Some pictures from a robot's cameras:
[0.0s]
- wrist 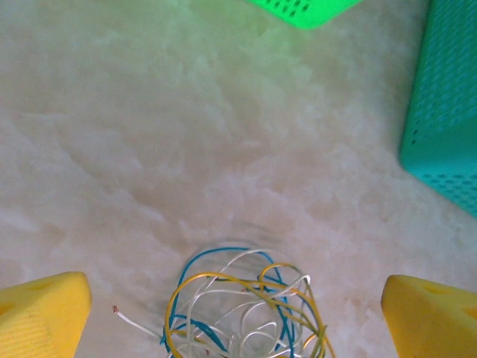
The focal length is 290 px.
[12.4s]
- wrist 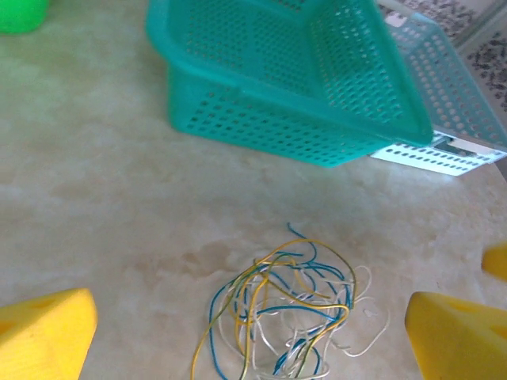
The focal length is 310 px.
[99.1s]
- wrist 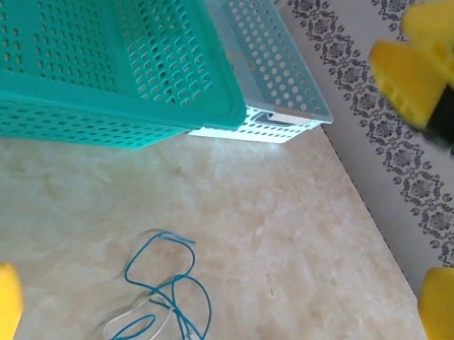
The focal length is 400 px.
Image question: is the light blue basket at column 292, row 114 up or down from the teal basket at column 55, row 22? down
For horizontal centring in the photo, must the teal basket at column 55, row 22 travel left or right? right
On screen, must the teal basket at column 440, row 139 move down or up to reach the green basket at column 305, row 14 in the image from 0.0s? up
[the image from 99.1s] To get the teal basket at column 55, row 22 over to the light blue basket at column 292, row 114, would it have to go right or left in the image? right
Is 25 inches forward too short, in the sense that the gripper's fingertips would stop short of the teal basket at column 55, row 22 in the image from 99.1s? No
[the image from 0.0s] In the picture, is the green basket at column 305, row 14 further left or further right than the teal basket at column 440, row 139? left
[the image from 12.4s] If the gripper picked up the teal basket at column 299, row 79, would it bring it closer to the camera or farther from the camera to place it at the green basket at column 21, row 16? closer
